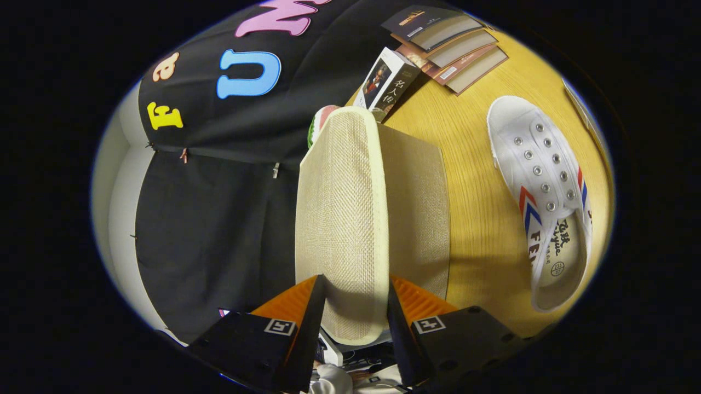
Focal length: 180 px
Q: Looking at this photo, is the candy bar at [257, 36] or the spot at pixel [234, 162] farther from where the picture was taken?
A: not visible
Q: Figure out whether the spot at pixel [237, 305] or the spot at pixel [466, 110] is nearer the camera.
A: spot at pixel [466, 110]
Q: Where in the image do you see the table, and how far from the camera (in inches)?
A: [482, 241], 8 inches
